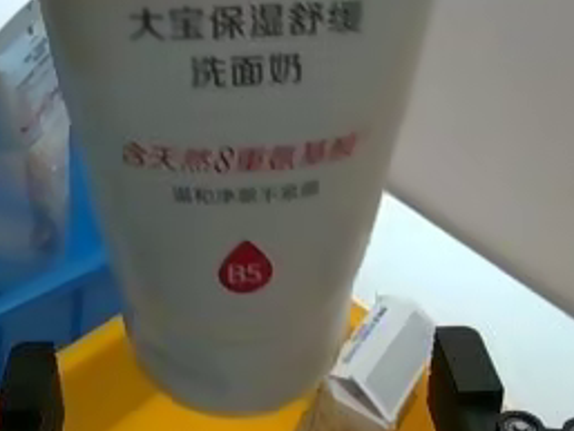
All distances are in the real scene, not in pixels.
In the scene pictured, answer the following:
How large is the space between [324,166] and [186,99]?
0.081ft

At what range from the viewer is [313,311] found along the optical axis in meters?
0.16

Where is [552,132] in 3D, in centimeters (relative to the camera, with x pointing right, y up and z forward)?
(16.0, 5.0, 54.7)

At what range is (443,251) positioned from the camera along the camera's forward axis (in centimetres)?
59.4

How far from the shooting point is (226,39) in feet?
0.38

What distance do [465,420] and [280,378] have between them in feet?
0.12

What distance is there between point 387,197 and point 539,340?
0.483ft

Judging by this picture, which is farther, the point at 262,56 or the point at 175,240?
the point at 175,240

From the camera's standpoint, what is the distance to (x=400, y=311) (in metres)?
0.37

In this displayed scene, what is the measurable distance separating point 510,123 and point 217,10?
0.48 m

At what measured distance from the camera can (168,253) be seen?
0.471 ft

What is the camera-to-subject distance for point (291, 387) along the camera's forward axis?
172 mm

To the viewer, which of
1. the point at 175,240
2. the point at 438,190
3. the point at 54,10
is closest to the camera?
the point at 54,10

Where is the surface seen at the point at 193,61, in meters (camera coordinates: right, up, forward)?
(-0.013, 0.021, 0.117)

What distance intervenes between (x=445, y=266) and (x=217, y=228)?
459 millimetres

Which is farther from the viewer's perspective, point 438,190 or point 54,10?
point 438,190

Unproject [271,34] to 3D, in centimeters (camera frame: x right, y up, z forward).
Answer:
(-0.2, 2.4, 11.6)

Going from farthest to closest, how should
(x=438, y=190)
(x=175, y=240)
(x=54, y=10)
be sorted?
(x=438, y=190) > (x=175, y=240) > (x=54, y=10)

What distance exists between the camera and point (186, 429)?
1.417 ft

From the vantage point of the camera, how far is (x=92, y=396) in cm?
39.2

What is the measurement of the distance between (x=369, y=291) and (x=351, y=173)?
0.42 metres

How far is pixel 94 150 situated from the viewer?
0.13m
